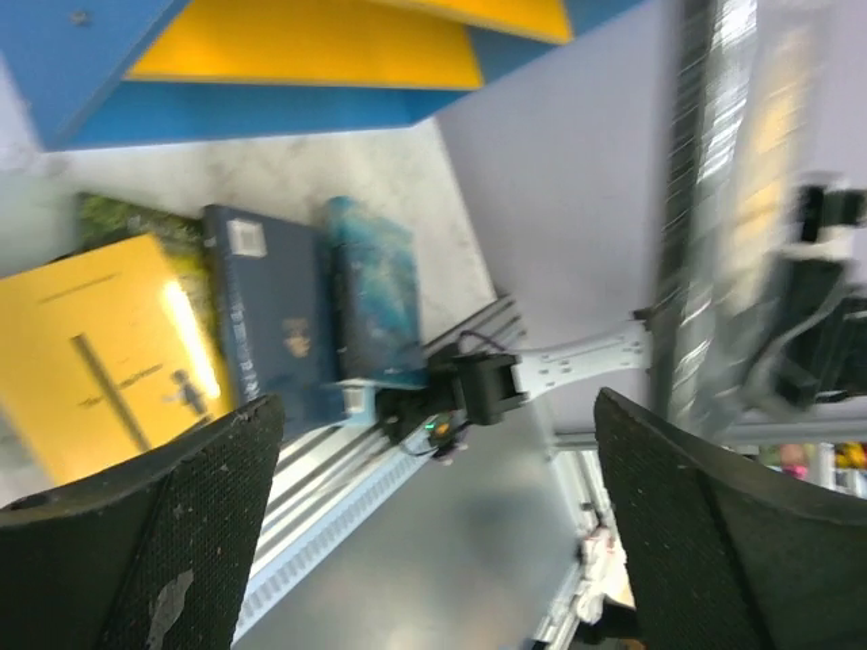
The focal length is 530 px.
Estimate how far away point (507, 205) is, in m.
0.904
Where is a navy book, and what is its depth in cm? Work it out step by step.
Pixel: (268, 260)
Opposite edges: (261, 216), (295, 435)
Size in pixels = √((295 - 261)² + (435 - 216)²) = 222 px
True size ≈ 21.6 cm
Distance from the camera = focal length · true size / size in pixels = 530 · 21.6 / 222 = 51.6 cm
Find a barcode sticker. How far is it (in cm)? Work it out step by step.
Pixel: (245, 233)
Opposite edges: (247, 221), (247, 255)
Size in pixels = 255 - 221 = 34 px
True size ≈ 3.3 cm
Distance from the camera = focal length · true size / size in pixels = 530 · 3.3 / 34 = 51.4 cm
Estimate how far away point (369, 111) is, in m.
0.742
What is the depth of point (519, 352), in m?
0.659
